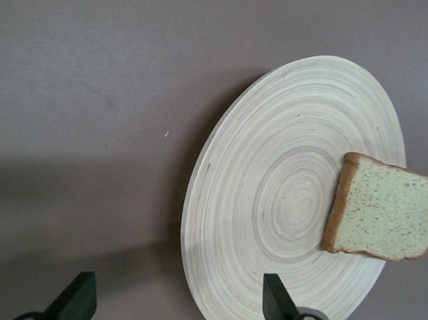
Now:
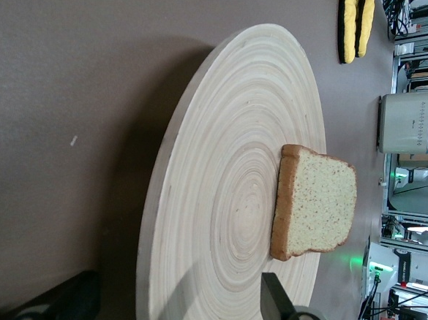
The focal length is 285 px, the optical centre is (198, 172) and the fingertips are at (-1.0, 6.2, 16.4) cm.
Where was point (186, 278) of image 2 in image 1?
[224, 230]
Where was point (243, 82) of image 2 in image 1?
[292, 100]
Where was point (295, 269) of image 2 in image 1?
[350, 268]
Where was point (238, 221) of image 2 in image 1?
[285, 207]
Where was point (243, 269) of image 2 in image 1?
[287, 247]
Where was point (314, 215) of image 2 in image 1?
[374, 221]
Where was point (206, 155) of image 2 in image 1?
[251, 151]
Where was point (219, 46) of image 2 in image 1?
[259, 78]
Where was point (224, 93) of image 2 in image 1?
[268, 108]
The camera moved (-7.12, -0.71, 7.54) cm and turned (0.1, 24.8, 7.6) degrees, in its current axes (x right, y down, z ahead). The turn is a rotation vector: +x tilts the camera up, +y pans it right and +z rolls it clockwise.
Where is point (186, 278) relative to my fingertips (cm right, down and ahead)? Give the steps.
Same point in image 1: (224, 230)
Lens distortion: small
With the camera's turn undone = (224, 230) rotated by (-0.1, -24.8, -7.6) degrees = (105, 238)
Disparity in x = 105 - 186 = -81 px
Pixels from centre = 105 - 198 = -93 px
Depth = (focal length · move right - pixels from centre · move ahead) / disparity = (285 · (-7.12) - (-93) · 7.54) / (-81) = (-2029.2 - (-701.22)) / (-81) = -1327.98 / (-81) = 16.4 cm
Right of the camera = (x - centre x) · depth / focal length = (186 - 198) · 16.4 / 285 = -0.7 cm
Down from the camera = (y - centre y) · depth / focal length = (278 - 172) · 16.4 / 285 = 6.1 cm
From the fingertips = (right, down, depth) - fingertips = (-0.7, 6.1, 16.4) - (-1.0, 6.2, 16.4) = (0.3, -0.1, 0.0) cm
If I closed now, would that point be between the fingertips? yes
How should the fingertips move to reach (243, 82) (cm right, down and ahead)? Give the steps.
Same point in image 1: (292, 100)
Lens distortion: small
With the camera's turn undone = (292, 100) rotated by (-0.1, -24.8, -7.6) degrees = (156, 100)
Disparity in x = 156 - 243 = -87 px
Pixels from centre = 156 - 198 = -42 px
Depth = (focal length · move right - pixels from centre · move ahead) / disparity = (285 · (-7.12) - (-42) · 7.54) / (-87) = (-2029.2 - (-316.68)) / (-87) = -1712.52 / (-87) = 19.7 cm
Right of the camera = (x - centre x) · depth / focal length = (243 - 198) · 19.7 / 285 = 3.1 cm
Down from the camera = (y - centre y) · depth / focal length = (82 - 172) · 19.7 / 285 = -6.2 cm
From the fingertips = (right, down, depth) - fingertips = (3.1, -6.2, 19.7) - (-1.0, 6.2, 16.4) = (4.1, -12.4, 3.3) cm
If I closed now, would that point be between the fingertips? no
